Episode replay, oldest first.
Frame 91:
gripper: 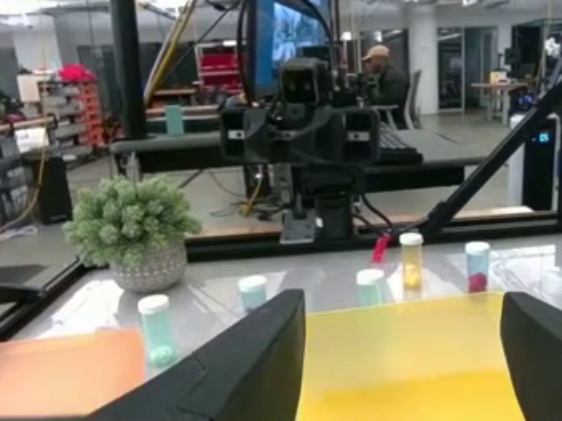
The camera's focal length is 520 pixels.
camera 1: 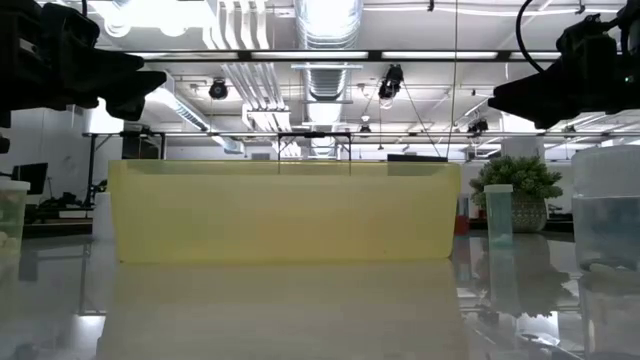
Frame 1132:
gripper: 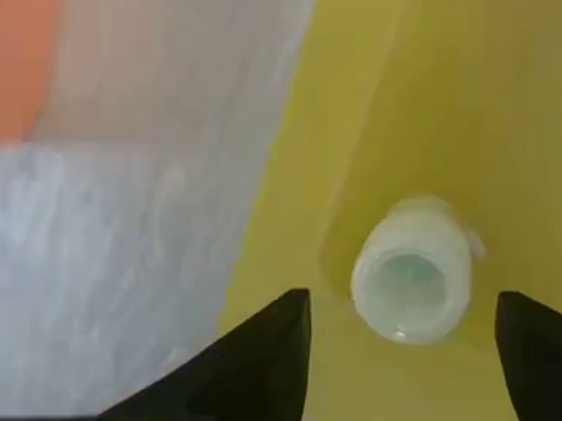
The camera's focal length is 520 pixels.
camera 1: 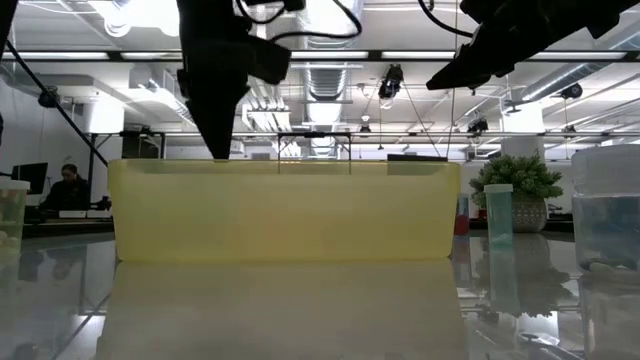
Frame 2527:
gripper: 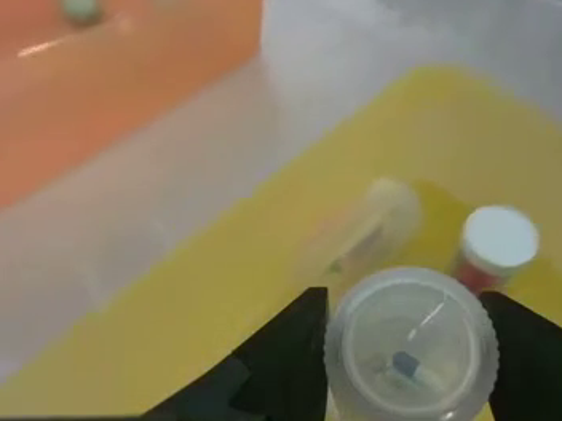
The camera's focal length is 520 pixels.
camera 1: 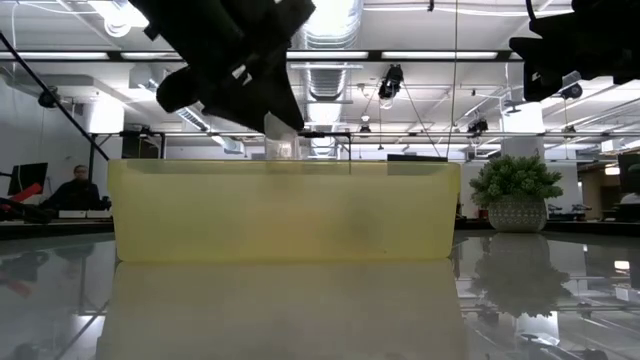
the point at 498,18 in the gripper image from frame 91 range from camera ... 3.79 meters
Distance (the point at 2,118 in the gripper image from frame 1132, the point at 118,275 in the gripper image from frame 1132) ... 0.09 meters
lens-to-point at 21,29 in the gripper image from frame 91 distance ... 4.54 meters
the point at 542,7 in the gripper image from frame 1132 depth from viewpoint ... 0.18 meters
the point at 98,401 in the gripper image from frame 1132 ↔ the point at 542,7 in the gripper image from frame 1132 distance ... 0.28 meters
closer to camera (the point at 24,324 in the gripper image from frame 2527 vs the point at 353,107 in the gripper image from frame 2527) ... The point at 24,324 in the gripper image from frame 2527
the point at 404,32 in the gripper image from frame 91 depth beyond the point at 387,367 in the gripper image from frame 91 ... 3.42 meters
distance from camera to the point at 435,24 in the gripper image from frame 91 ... 3.81 meters
